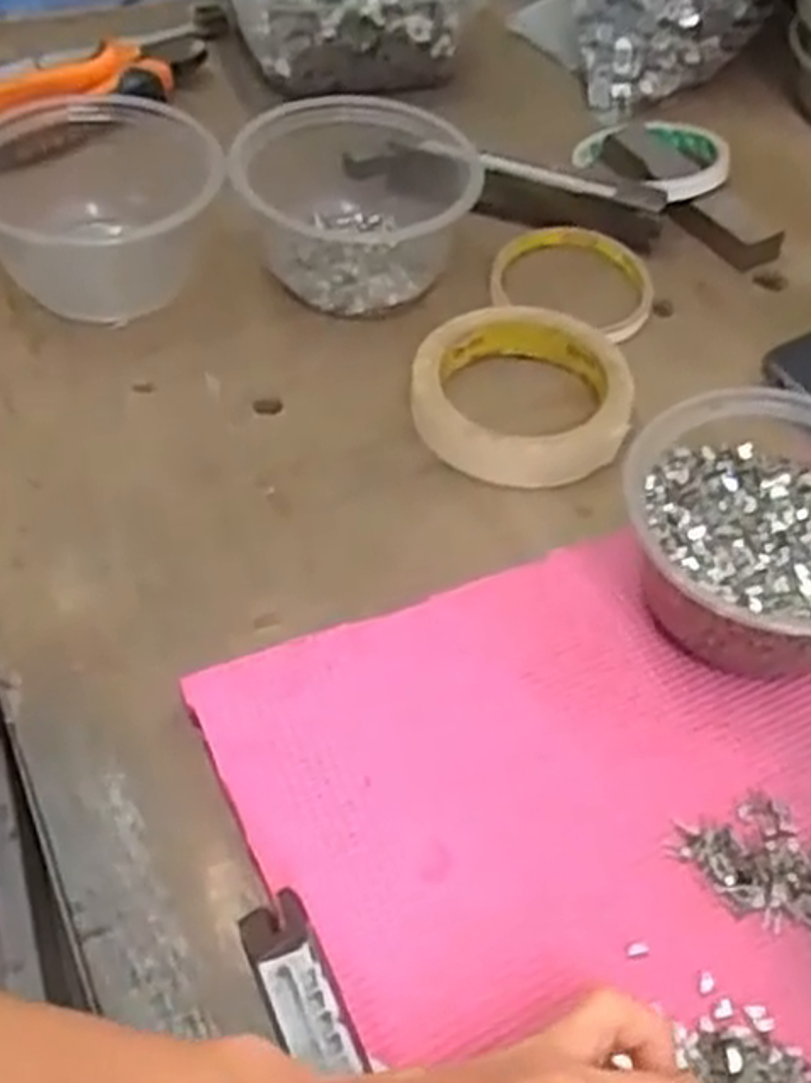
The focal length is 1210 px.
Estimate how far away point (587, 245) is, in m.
0.616
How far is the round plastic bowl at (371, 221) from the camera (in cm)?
60.0
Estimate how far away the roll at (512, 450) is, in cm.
55.1
